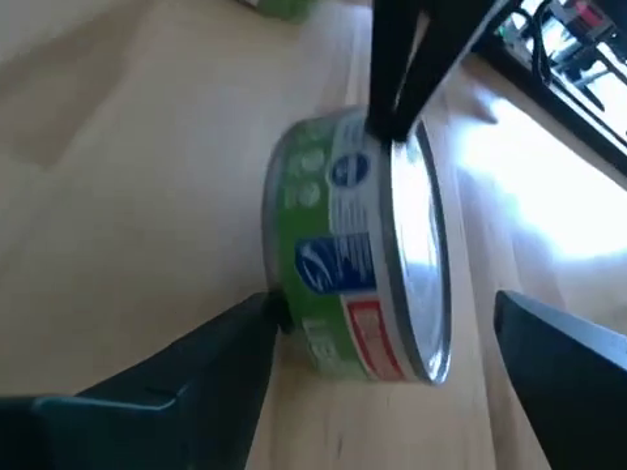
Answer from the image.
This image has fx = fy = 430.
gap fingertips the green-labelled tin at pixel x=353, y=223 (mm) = 29
